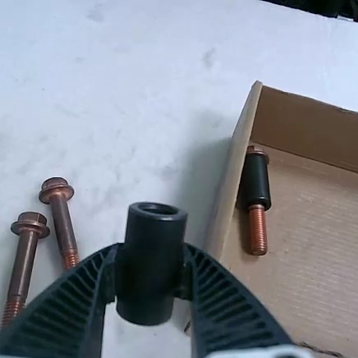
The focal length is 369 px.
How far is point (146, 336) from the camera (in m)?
0.195
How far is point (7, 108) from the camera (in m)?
0.269
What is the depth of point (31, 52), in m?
0.309
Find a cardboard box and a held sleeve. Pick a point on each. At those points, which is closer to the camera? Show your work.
Cardboard box: at (354, 140), depth ≈ 24.5 cm
Held sleeve: at (153, 231), depth ≈ 11.7 cm
Depths: 11.7 < 24.5
Closer to the camera: held sleeve
